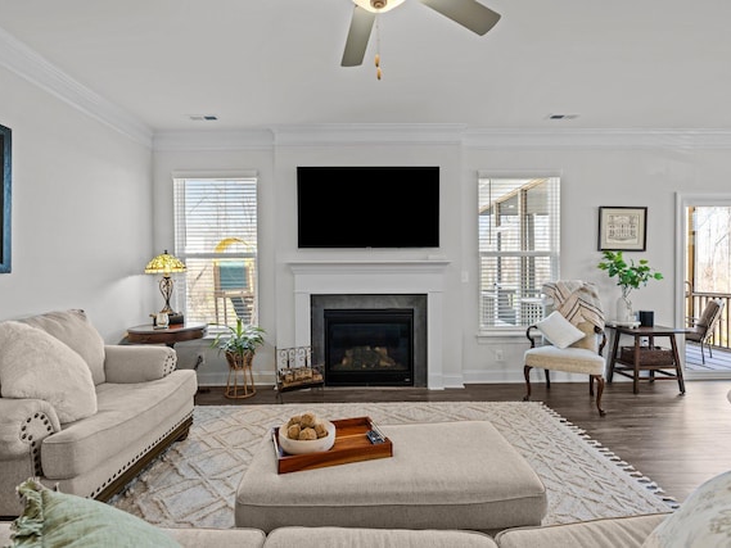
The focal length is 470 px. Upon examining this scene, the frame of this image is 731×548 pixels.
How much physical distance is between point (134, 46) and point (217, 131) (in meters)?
1.84

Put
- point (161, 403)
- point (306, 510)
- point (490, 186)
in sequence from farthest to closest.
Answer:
point (490, 186), point (161, 403), point (306, 510)

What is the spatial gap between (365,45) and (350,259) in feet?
8.72

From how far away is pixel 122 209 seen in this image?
14.2ft

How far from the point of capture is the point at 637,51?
310cm

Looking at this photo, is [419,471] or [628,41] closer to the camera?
[419,471]

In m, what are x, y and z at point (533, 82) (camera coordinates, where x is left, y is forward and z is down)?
(-1.31, 3.62, -1.49)

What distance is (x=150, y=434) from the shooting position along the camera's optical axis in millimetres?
2680

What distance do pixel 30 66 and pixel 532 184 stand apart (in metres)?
4.45

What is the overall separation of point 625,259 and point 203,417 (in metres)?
4.48

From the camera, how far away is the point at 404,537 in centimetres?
123

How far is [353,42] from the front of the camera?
7.57 ft

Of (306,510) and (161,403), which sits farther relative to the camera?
(161,403)

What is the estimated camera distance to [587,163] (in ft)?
16.2

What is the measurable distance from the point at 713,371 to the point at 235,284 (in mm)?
5220

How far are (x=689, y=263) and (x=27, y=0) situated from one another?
20.0 ft

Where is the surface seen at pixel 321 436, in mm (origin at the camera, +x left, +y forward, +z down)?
(188, 2002, 702)

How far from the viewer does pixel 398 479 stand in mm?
1767

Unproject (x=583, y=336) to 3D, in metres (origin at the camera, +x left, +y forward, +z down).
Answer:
(-2.02, 4.32, 0.58)

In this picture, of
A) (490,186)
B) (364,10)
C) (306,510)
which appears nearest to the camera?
(306,510)

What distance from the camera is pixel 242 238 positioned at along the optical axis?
496cm

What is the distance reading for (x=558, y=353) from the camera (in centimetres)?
409

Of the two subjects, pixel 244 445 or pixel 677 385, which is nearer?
pixel 244 445
